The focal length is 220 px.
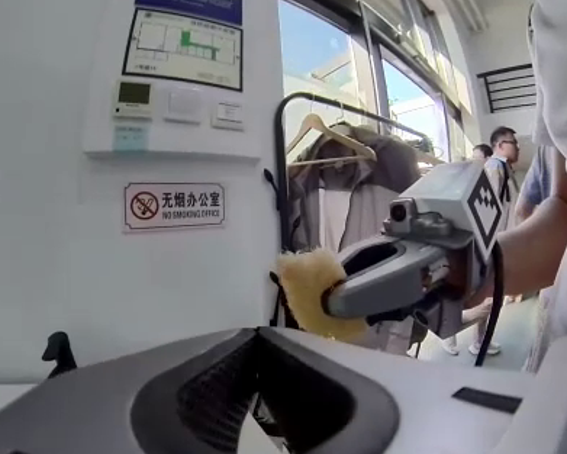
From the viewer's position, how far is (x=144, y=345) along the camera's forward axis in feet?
1.496

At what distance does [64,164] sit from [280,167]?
0.538 metres

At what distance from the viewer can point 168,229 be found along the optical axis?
1.588 ft

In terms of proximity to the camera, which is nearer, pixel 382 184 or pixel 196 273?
pixel 196 273

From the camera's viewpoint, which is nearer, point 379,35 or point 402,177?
point 402,177

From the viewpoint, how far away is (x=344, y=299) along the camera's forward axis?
0.466 feet

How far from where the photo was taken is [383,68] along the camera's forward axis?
1.331 m

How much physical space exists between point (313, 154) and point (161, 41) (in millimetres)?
556

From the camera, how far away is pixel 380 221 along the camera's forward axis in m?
0.639

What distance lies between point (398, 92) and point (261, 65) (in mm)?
1747

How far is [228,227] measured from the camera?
57.2 cm

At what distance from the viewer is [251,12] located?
1.620 feet

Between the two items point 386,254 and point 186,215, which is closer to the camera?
point 386,254

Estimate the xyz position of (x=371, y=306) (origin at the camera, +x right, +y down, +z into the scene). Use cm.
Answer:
(6.1, 5.4, 14.3)

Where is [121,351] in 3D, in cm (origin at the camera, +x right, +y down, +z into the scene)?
(-39.9, 32.6, 42.2)

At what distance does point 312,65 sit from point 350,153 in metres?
0.869

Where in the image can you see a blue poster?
(184, 5)

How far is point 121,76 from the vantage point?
1.113ft
